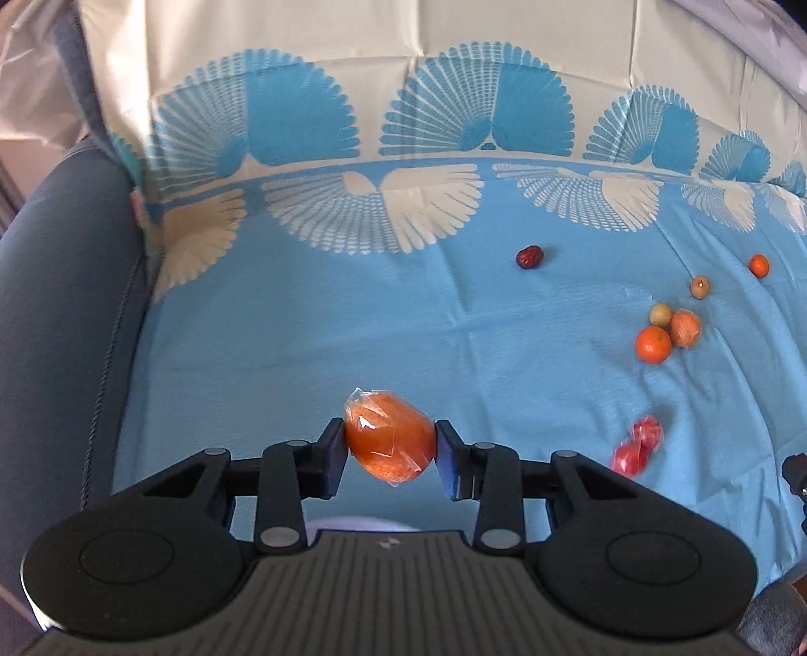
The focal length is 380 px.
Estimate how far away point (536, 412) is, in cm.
29.0
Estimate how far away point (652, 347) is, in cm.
29.2
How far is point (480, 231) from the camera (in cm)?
39.8
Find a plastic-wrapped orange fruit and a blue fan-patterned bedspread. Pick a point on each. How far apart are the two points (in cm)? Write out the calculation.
Plastic-wrapped orange fruit: at (391, 438), depth ≈ 13.2 cm
Blue fan-patterned bedspread: at (306, 285), depth ≈ 36.9 cm
Offset in the image plane ≈ 12.3 cm
Depth offset = 36.9 - 13.2 = 23.7 cm
Total distance = sqrt(offset in the image plane^2 + depth offset^2) = sqrt(12.3^2 + 23.7^2) = 26.7 cm
